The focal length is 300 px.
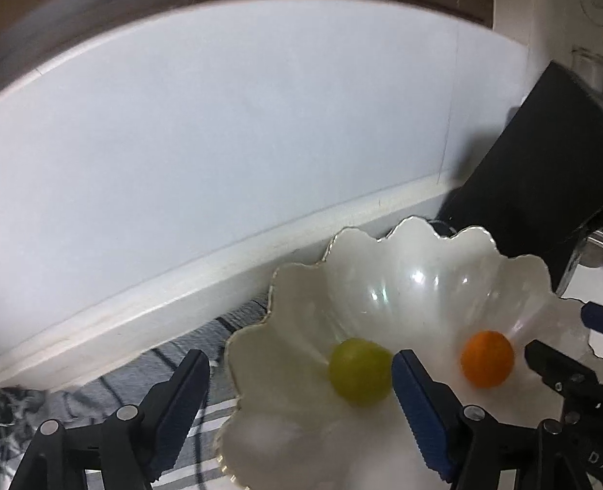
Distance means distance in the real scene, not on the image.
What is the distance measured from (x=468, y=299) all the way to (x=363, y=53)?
0.22m

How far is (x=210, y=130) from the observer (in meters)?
0.18

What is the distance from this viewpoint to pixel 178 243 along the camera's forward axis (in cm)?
22.0

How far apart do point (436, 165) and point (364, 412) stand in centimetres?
27.1

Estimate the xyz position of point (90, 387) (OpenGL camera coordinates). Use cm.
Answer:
(-19.3, -12.4, -19.7)

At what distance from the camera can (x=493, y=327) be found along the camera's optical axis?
212 millimetres

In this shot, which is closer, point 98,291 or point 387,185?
point 98,291

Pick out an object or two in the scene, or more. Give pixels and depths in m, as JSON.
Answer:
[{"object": "white scalloped ceramic bowl", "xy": [406, 475], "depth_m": 0.147}, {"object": "round green fruit", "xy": [360, 371], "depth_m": 0.174}]

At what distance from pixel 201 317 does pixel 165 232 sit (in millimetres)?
85

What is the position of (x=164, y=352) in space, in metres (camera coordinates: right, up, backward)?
(-0.120, -0.091, -0.229)

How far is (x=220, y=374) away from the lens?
218mm

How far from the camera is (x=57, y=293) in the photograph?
181 millimetres

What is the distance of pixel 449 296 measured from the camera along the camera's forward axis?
0.23m

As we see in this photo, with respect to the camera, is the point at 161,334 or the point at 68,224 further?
the point at 161,334

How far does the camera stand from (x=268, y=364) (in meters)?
0.17

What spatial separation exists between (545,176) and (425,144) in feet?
0.44

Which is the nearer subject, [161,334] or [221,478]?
[221,478]

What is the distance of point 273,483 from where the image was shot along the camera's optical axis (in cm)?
12.3
